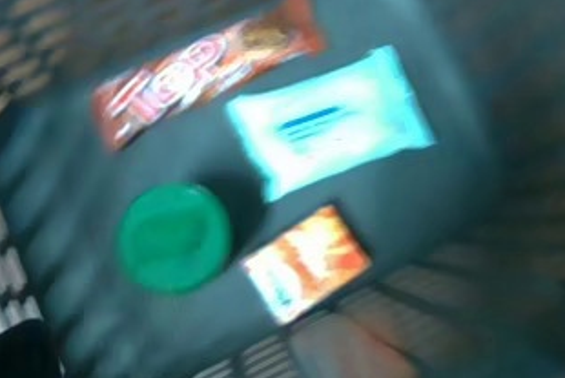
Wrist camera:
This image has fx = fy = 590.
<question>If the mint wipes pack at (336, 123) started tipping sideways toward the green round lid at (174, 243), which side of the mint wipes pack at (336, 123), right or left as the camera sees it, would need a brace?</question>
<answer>left</answer>
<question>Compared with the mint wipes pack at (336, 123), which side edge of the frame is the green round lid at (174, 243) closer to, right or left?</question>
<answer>left</answer>
